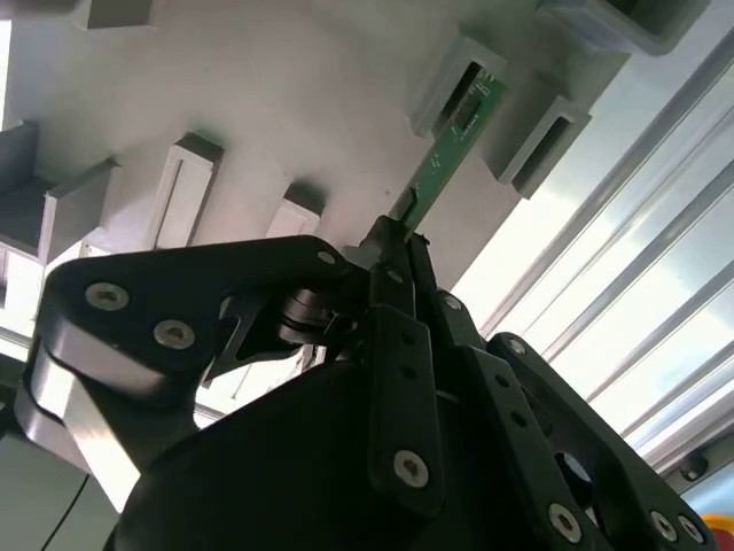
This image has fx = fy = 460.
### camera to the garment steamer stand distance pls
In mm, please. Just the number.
Not in the image

### Where in the image do you see a thin green ram stick, and how far from the camera (in mm)?
455,138, 154 mm

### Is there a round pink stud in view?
No

